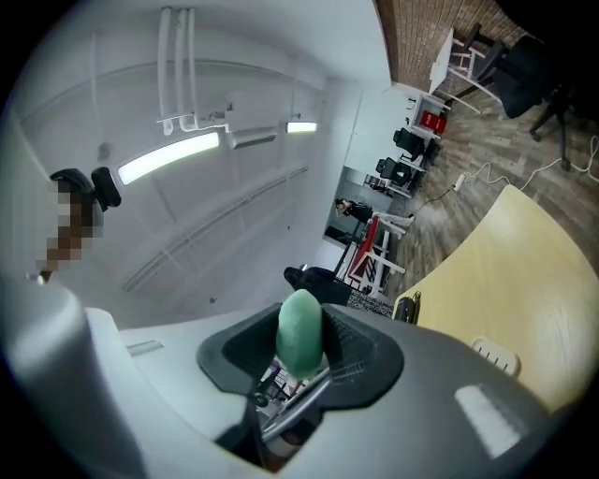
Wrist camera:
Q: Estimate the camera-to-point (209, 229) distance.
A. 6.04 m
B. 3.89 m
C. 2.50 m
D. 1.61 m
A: C.
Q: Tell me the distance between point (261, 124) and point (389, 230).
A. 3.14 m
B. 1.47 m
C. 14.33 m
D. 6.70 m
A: A.
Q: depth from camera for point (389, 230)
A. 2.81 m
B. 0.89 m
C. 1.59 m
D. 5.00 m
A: A.
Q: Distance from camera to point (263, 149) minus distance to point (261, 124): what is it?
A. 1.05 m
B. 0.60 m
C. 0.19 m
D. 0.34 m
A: A.
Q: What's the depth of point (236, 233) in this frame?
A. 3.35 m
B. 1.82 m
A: A.
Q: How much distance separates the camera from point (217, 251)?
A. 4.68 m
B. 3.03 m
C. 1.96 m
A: B.
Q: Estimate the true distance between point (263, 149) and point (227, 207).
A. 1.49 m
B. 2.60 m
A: A.
